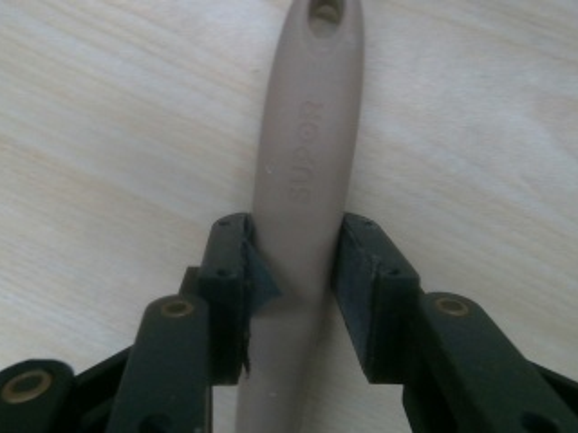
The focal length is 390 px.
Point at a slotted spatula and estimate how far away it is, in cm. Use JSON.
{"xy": [306, 170], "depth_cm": 8.5}
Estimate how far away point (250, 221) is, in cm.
9.9
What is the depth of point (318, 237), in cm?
8.8
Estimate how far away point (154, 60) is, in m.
0.116
